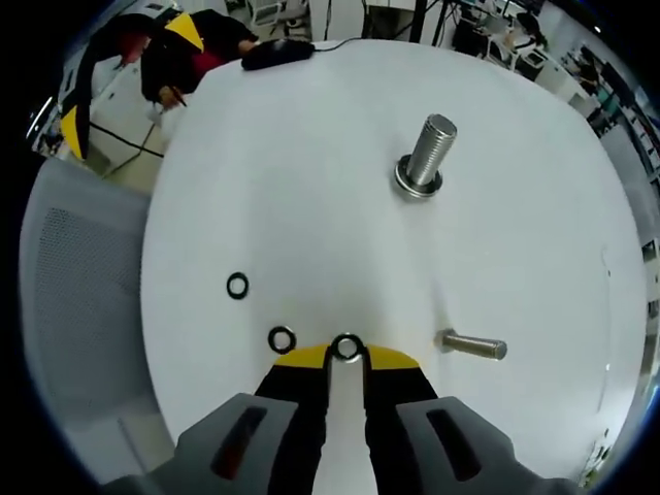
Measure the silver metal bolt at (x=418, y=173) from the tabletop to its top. ~2.6 in.
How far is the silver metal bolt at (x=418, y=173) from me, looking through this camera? ~5.1 in.
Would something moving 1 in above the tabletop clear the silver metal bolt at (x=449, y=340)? Nope.
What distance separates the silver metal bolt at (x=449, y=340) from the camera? ~4.5 in.
